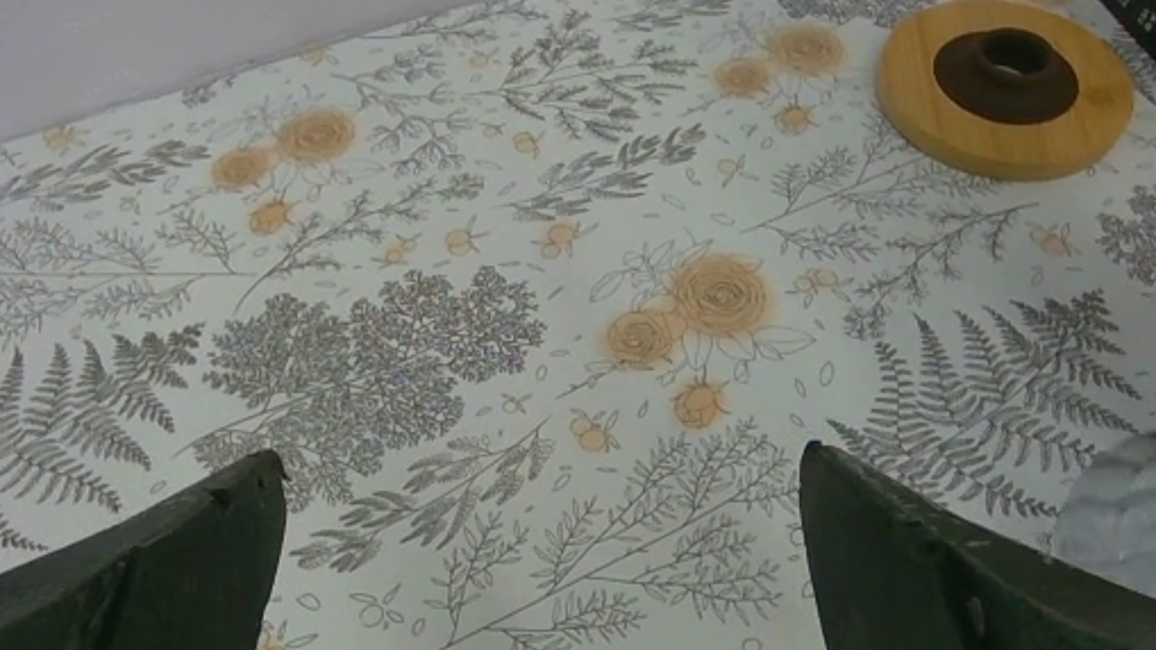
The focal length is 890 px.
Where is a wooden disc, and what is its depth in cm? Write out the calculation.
Position in the image: (1004, 89)
Edge pixels: (883, 59), (1127, 121)
Size in the image = sqrt((1127 - 883)**2 + (121 - 59)**2) = 252 px
Actual size ~ 11.7 cm
Depth = focal length * actual size / size in the image = 890 * 11.7 / 252 = 41.3 cm
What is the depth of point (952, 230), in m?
0.403
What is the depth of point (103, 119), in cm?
46.6
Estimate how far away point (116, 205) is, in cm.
43.2
